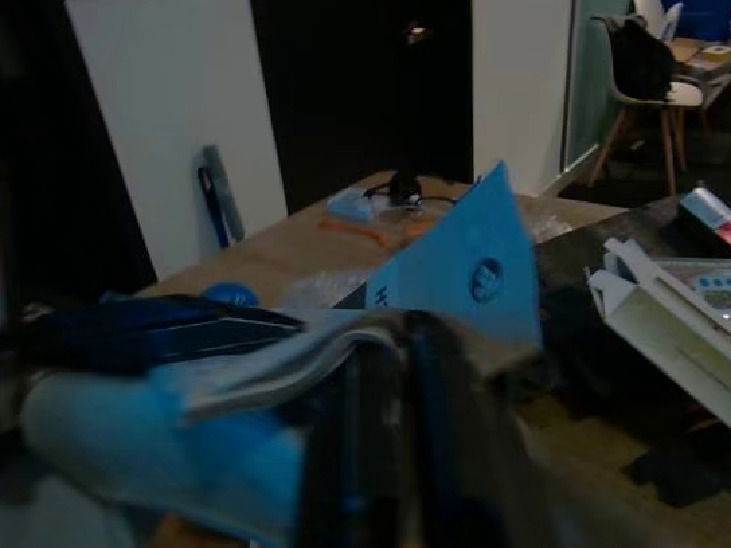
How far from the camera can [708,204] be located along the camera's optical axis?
438mm

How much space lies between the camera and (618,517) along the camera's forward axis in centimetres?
31.5

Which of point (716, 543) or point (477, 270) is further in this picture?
point (716, 543)

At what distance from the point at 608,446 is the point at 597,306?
10.5 cm

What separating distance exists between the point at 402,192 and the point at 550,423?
17.51 inches

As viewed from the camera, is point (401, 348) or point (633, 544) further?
point (633, 544)

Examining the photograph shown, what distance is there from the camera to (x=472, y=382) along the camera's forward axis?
0.08 meters

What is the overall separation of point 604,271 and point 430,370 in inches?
10.84

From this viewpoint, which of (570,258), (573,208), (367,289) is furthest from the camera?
(573,208)

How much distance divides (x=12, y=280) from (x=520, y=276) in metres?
0.18

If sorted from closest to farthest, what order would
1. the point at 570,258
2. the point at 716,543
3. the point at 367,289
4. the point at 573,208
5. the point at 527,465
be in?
the point at 527,465 → the point at 367,289 → the point at 716,543 → the point at 570,258 → the point at 573,208

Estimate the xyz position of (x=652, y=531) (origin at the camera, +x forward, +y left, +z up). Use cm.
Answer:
(30.6, -15.8, -14.2)

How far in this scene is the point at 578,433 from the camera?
1.218 feet

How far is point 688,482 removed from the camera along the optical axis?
1.058 feet

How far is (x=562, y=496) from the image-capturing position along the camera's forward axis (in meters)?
0.33

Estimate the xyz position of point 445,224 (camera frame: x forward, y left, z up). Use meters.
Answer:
(0.157, -0.023, 0.014)

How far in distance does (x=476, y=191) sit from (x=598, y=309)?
0.20 m

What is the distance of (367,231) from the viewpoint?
73.5 centimetres

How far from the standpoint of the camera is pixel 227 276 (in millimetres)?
676

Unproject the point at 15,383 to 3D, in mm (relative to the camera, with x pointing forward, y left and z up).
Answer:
(170, 110, -34)

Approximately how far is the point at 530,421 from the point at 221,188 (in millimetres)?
813

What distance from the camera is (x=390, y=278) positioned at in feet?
0.60
